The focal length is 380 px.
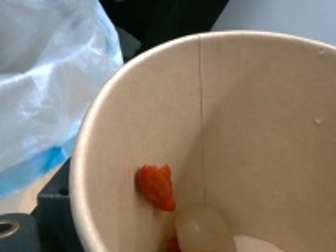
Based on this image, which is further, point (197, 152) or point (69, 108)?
point (69, 108)

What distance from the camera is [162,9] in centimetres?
158.6

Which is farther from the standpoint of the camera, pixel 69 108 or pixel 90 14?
pixel 90 14

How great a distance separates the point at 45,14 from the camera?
0.295 metres

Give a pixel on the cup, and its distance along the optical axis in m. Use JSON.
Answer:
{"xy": [280, 180], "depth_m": 0.130}

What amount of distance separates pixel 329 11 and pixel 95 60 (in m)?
1.383

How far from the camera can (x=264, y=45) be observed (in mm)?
101

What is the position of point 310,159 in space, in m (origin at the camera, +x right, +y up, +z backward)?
(0.044, -0.010, -0.115)

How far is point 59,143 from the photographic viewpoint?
23.9cm

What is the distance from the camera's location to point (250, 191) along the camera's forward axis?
140 millimetres

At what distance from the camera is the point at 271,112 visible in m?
0.116

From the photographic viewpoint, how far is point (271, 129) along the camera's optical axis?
4.73 inches

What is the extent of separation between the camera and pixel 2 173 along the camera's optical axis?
217mm

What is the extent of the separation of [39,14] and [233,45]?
0.233 m

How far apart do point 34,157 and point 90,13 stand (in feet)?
0.374

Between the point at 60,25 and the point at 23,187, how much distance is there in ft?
0.404

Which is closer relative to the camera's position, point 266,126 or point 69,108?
point 266,126

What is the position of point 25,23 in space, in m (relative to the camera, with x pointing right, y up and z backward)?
(-0.107, 0.078, -0.304)
